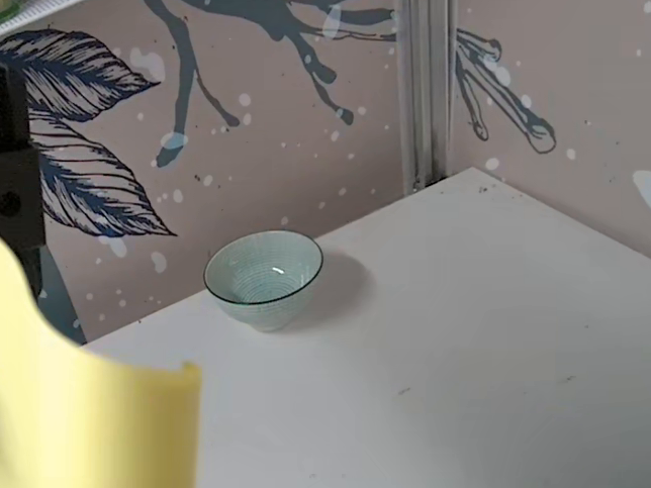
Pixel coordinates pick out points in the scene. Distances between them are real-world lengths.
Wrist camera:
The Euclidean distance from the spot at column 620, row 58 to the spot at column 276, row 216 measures 350 millimetres.
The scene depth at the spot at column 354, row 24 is 815 millimetres.
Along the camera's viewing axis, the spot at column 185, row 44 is 715 millimetres out.
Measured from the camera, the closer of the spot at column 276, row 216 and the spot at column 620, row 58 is the spot at column 620, row 58.
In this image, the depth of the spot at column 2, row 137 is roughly 178 millimetres.
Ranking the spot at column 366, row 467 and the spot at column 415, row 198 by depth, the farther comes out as the spot at column 415, row 198.
